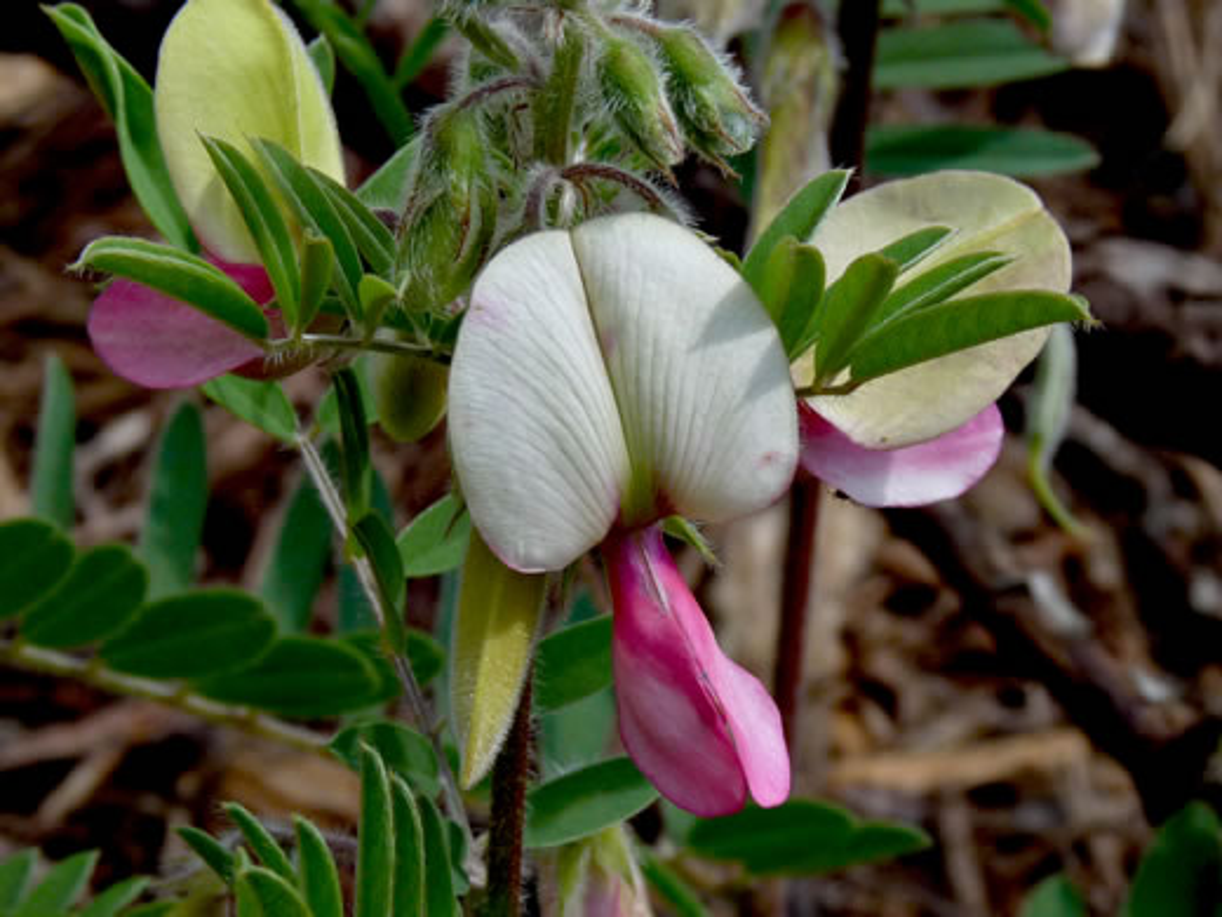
Prompt: Report the depth value at the green leaflet seen at (x=492, y=654). [cm]
Response: The depth is 14.4 cm.

Prompt: Depth of the surface at (x=358, y=694) from the viewer, in cm?
Response: Approximately 19.6 cm.

Prompt: Quick one: how much further out is the surface at (x=779, y=154) than the pink keel petal seen at (x=687, y=692), in cm?
Response: 5.2 cm behind.

